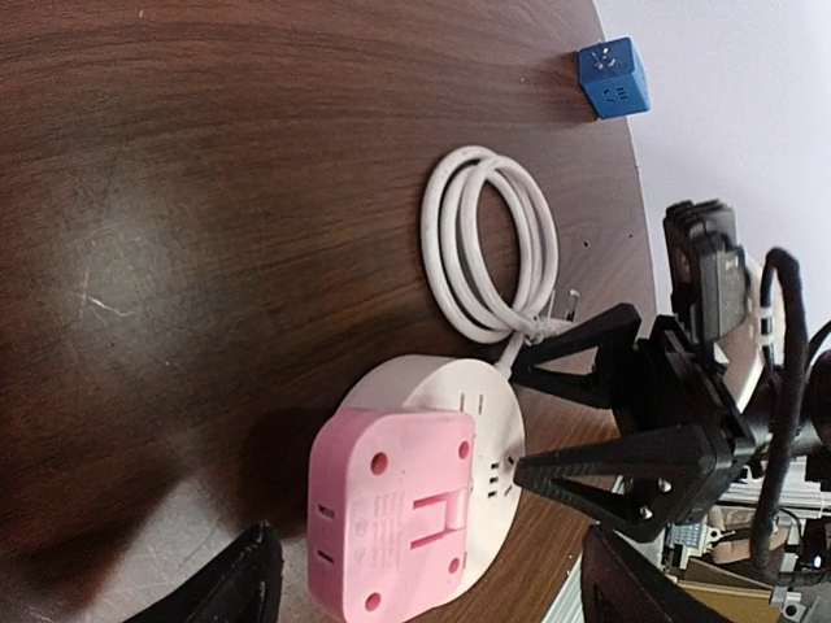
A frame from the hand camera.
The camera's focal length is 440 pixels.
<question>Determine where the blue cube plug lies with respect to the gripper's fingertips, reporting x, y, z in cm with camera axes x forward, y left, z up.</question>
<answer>(25.5, -17.9, 28.9)</answer>
